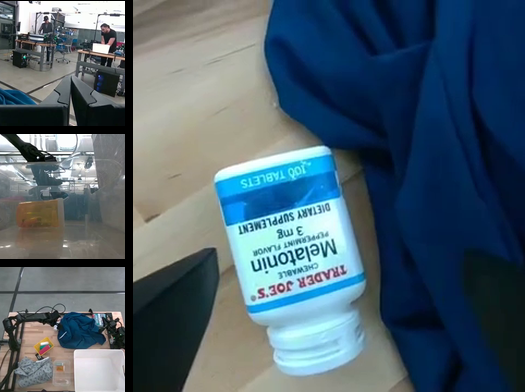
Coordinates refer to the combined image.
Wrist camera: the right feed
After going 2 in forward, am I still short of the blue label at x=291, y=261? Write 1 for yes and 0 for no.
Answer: 0
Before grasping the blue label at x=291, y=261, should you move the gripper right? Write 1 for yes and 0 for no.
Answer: 0
